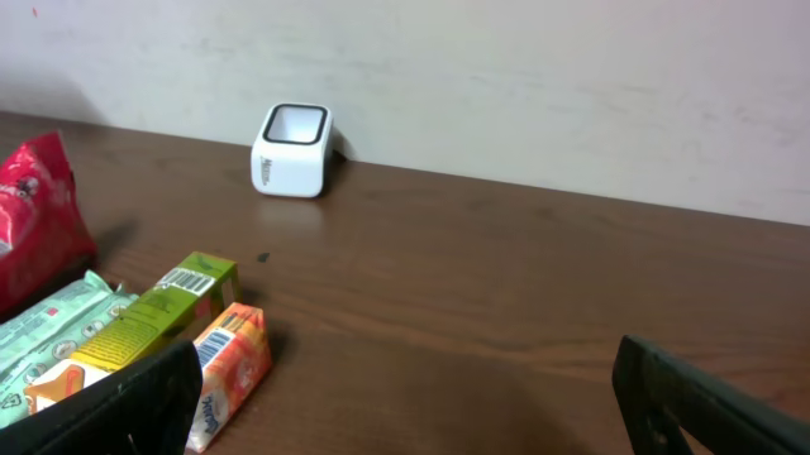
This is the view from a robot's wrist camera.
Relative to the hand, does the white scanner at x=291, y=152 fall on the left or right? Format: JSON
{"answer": "left"}
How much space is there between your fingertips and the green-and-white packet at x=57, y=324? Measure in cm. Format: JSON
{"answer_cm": 28.3}
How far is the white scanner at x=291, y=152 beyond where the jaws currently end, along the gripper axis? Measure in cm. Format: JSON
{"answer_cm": 40.4}
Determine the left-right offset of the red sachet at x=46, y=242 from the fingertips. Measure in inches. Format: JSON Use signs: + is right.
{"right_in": -10.9}
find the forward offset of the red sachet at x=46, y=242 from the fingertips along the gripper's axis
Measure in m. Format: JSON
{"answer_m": 0.208}
